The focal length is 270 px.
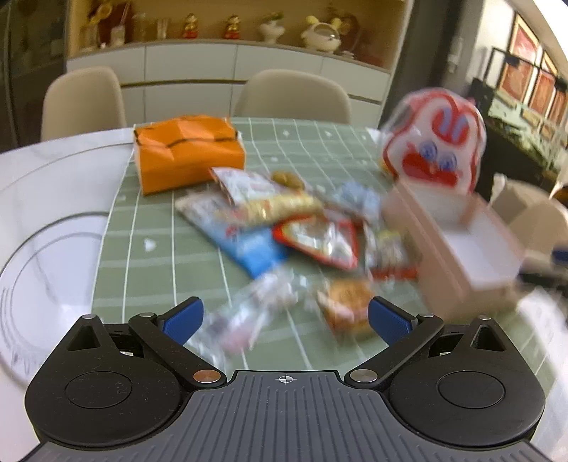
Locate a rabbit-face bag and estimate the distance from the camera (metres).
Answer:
(434, 142), 0.394 metres

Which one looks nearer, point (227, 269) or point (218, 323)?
point (218, 323)

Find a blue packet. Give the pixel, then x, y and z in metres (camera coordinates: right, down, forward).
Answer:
[256, 252], at (-0.029, 0.018, 0.267)

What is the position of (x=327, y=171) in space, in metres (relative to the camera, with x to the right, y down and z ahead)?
(0.074, -0.110, 0.452)

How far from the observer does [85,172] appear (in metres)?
0.34

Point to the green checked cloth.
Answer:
(149, 270)

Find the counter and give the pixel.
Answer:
(53, 178)

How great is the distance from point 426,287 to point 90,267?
14.48 inches

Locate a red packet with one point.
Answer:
[319, 238]

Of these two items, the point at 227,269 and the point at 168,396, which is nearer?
the point at 168,396

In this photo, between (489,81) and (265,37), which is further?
(489,81)

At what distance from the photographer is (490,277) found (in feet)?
1.04

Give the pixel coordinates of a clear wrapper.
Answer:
(249, 313)

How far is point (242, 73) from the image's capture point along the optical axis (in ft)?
3.39

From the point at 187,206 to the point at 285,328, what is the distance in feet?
0.59

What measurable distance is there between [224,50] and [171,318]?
120.9 cm

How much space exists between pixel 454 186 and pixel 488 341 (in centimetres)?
45.3

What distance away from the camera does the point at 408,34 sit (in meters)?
2.10

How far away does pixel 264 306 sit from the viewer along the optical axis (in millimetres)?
233

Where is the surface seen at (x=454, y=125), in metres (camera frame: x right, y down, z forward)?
(0.301, -0.194, 0.371)

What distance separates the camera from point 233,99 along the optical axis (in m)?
1.10

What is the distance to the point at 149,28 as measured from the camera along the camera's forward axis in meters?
0.89

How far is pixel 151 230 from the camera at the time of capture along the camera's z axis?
0.905 ft
